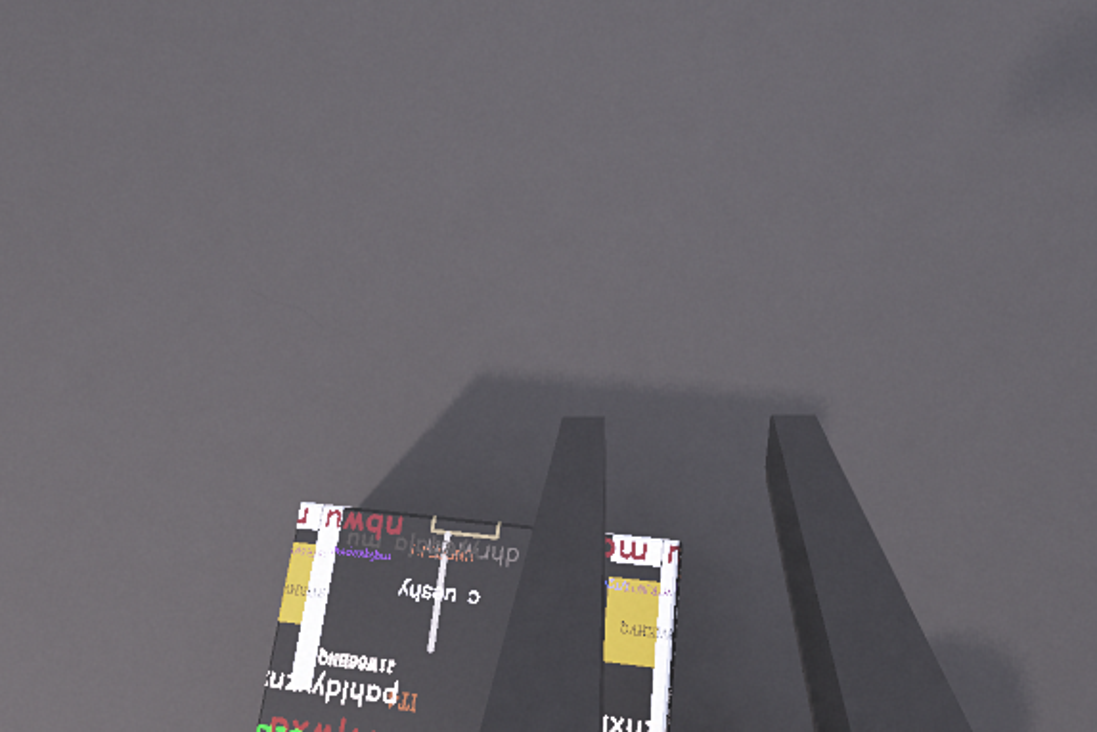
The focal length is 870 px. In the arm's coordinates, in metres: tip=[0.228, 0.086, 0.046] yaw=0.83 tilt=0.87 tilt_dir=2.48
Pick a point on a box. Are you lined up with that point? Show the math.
Box: at (441, 619)
Going straight down, the gripper lands at: (694, 485)
Gap right in the picture ≈ -0.055 m
Gap up in the picture ≈ -0.030 m
Picture right, in the arm's axes = (cos(yaw), sin(yaw)) = (cos(0.83), sin(0.83)) = (0.675, 0.738)
Picture up, in the arm's axes = (-sin(yaw), cos(yaw)) = (-0.738, 0.675)
Move = gap right · picture right + gap up · picture up = -0.055 · (0.675, 0.738) + (-0.030) · (-0.738, 0.675) = (-0.015, -0.061) m
New position = tip + move = (0.228, 0.086) + (-0.015, -0.061) = (0.213, 0.025) m
Length of the move = √((-0.015)² + (-0.061)²) = 0.063 m
Lined up (within 0.02 m)? 0.063 ≥ 0.02, so no
